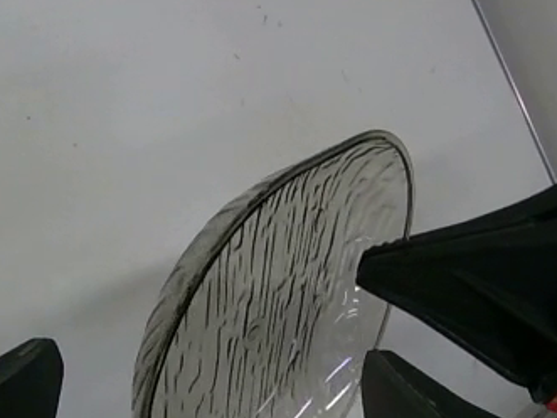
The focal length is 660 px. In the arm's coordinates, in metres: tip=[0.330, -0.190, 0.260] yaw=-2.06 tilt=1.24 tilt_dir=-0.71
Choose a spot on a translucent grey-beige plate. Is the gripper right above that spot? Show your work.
Translucent grey-beige plate: at (261, 329)
Going straight down, the gripper lands at: (161, 372)
Gap right in the picture ≈ 0.046 m
Gap up in the picture ≈ 0.021 m
Picture right, in the arm's axes = (cos(yaw), sin(yaw)) = (cos(-2.06), sin(-2.06)) = (-0.470, -0.883)
Picture up, in the arm's axes = (-sin(yaw), cos(yaw)) = (0.883, -0.470)
Move = gap right · picture right + gap up · picture up = 0.046 · (-0.470, -0.883) + 0.021 · (0.883, -0.470) = (-0.003, -0.050) m
New position = tip + move = (0.330, -0.190) + (-0.003, -0.050) = (0.327, -0.240) m
Length of the move = √((-0.003)² + (-0.050)²) = 0.050 m
Lined up (within 0.02 m)? 0.050 ≥ 0.02, so no
